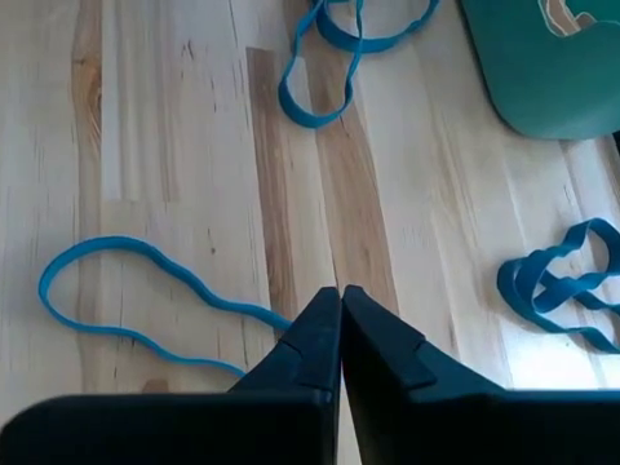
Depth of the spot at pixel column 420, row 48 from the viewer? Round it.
roughly 36 centimeters
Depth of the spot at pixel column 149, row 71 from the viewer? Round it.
roughly 25 centimeters
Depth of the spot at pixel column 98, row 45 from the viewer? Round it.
roughly 24 centimeters
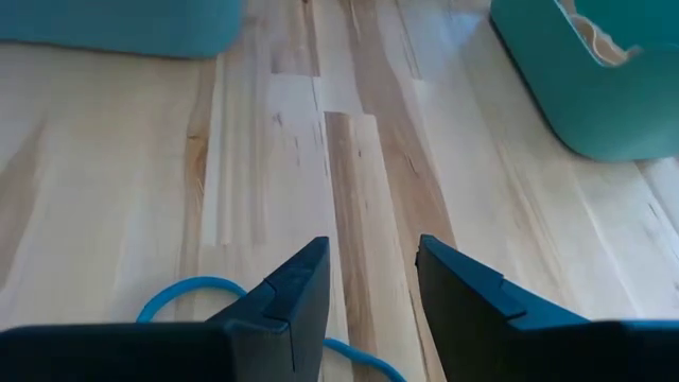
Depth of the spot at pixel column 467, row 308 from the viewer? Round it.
roughly 7 centimeters
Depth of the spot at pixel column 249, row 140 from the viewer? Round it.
roughly 26 centimeters
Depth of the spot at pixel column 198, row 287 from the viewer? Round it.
roughly 19 centimeters
